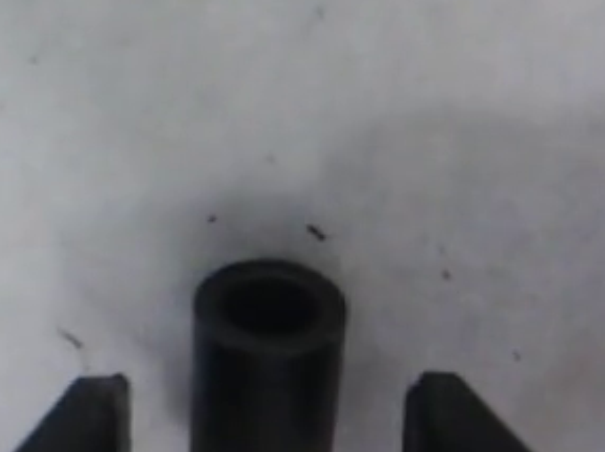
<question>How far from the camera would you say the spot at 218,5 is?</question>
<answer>I'd say 11 cm.</answer>
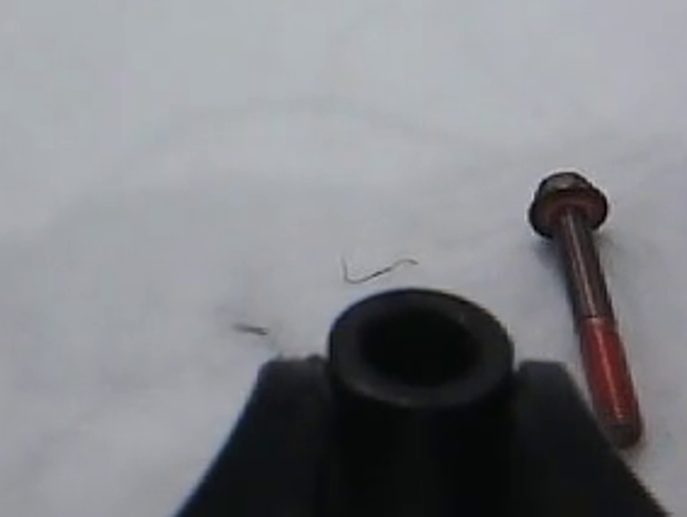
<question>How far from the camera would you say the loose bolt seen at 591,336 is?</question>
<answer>I'd say 27 cm.</answer>
